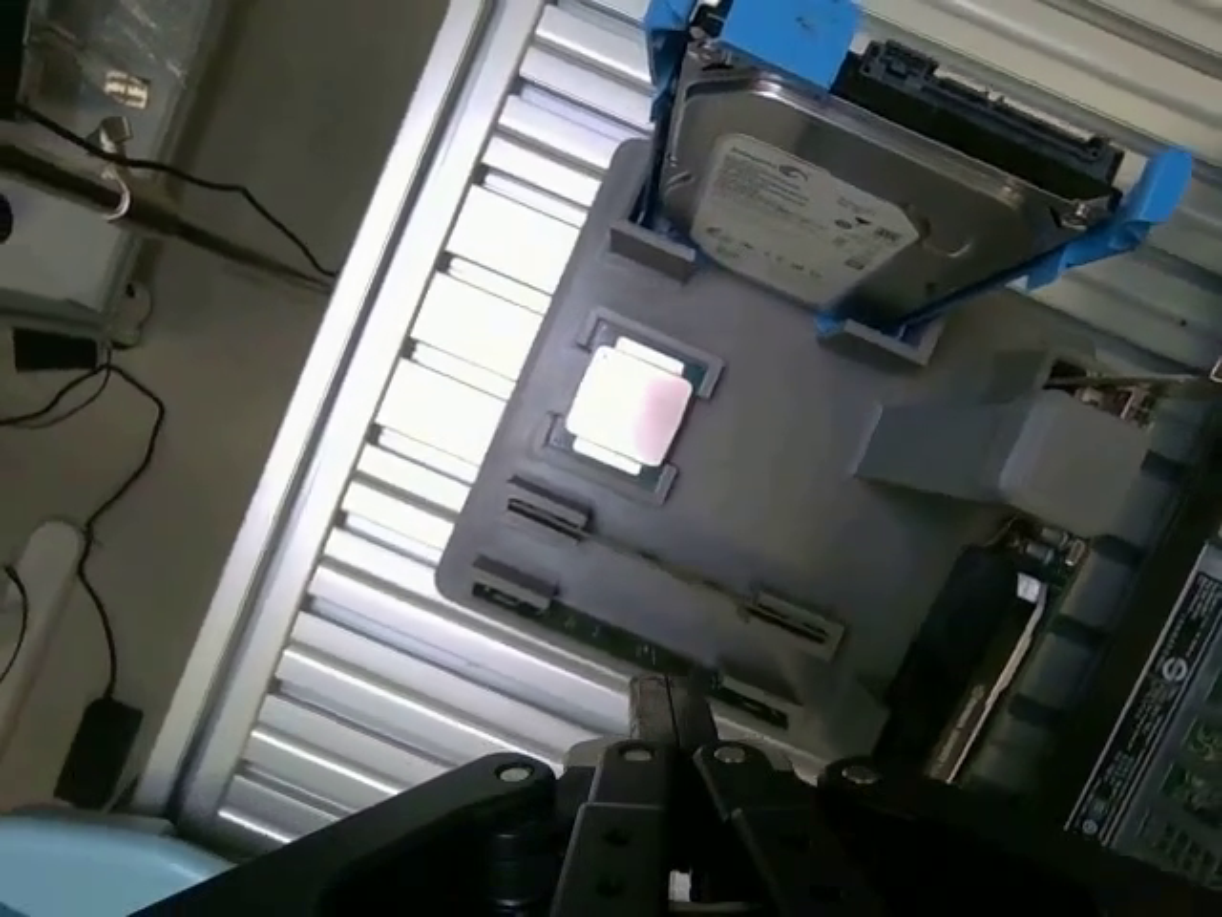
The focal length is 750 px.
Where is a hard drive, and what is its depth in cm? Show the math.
Pixel: (871, 199)
Edges: (677, 93), (1033, 259)
Apparent span = √((1033 − 677)² + (259 − 93)²) = 393 px
Real span ≈ 9.9 cm
Depth = focal length × real span ÷ apparent span = 750 × 9.9 ÷ 393 = 18.9 cm
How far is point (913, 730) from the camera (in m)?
0.26
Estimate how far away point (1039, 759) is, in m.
0.33
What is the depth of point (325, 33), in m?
1.15
